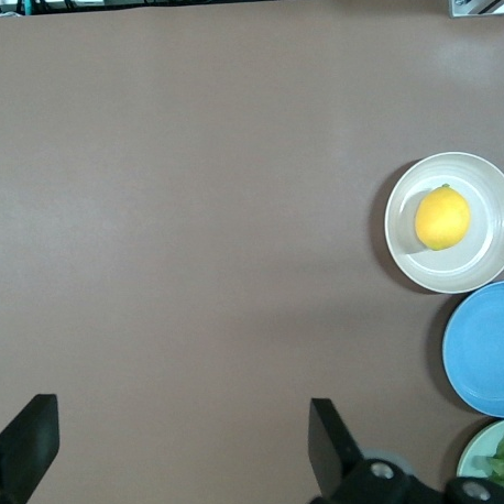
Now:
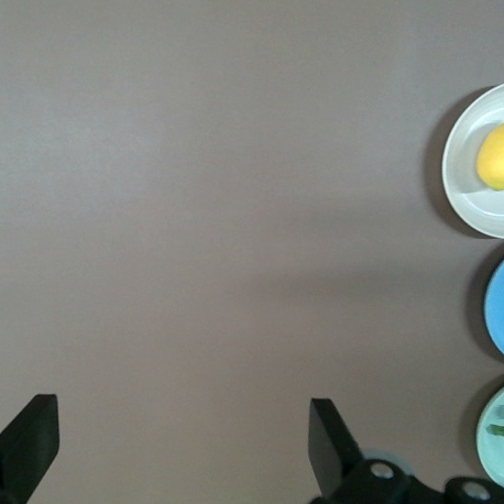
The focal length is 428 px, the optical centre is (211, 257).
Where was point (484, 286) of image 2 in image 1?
[440, 338]
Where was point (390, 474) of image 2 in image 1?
on the gripper
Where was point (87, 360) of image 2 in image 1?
[62, 445]
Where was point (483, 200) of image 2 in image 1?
[426, 260]
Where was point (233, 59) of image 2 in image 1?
[188, 149]
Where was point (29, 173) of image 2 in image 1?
[0, 262]
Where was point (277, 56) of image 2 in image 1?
[227, 144]
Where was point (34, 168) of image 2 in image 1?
[5, 258]
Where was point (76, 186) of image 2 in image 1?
[46, 272]
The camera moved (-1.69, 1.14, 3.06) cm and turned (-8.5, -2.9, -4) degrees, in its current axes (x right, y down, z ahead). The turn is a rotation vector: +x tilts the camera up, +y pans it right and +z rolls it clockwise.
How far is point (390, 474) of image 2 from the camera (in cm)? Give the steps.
Same point in image 1: it moves with the camera, so can't triangulate
Depth by eye ≈ 10.3 cm
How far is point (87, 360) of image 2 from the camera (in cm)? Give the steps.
Same point in image 1: (62, 445)
Lens distortion: small
With the camera's turn undone = (62, 445) rotated by (8.5, 2.9, 4) degrees = (83, 362)
Shift in x = 83 − 87 = -4 px, too small to triangulate
Depth by eye ≈ 60.9 cm
